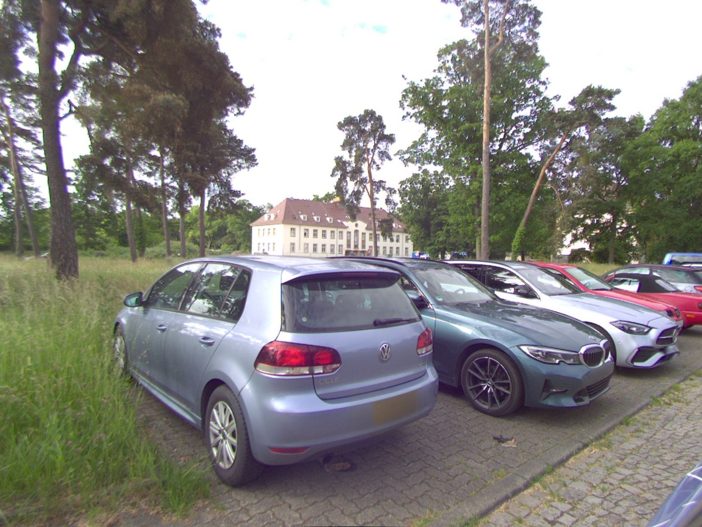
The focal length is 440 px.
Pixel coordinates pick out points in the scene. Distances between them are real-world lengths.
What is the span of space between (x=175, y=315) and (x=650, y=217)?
64.0m

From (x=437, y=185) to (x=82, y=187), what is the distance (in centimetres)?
6914

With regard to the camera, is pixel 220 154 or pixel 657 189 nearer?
pixel 220 154

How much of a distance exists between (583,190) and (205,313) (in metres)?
52.4

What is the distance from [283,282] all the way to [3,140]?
168 ft

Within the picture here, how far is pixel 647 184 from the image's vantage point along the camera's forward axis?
177 feet

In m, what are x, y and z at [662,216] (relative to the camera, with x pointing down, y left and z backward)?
(-5.58, -38.43, -53.66)

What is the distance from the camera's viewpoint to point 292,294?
2.85 meters

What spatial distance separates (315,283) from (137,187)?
27.0ft

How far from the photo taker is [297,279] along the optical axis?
9.39 feet

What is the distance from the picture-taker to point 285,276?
2.94m

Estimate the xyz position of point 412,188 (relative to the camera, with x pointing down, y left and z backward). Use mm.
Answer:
(-12838, -10915, -77212)

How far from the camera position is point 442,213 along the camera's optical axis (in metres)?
78.8

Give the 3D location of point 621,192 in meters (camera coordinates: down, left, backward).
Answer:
(-8.84, -34.85, -56.17)

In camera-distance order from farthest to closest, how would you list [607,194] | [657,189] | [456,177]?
[657,189] → [607,194] → [456,177]

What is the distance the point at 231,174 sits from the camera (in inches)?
2002

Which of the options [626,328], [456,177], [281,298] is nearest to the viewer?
[281,298]

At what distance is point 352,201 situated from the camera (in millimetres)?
61585

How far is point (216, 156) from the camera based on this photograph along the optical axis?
8.19 meters

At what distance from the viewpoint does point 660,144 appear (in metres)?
60.6

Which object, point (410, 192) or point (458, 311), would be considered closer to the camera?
point (458, 311)

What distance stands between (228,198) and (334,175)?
16690 mm

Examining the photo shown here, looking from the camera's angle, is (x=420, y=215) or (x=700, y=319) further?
(x=420, y=215)
